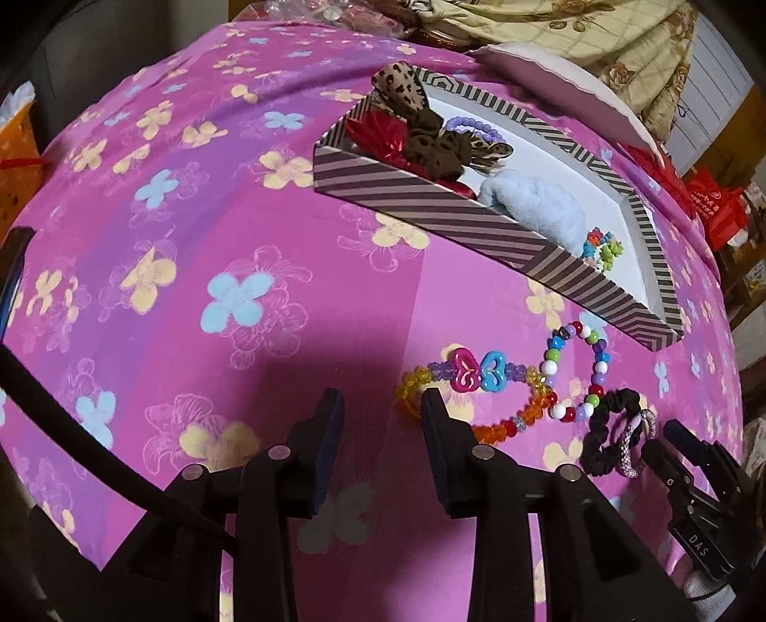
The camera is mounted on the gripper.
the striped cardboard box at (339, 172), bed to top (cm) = 3
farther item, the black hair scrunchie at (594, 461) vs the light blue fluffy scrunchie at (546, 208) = light blue fluffy scrunchie
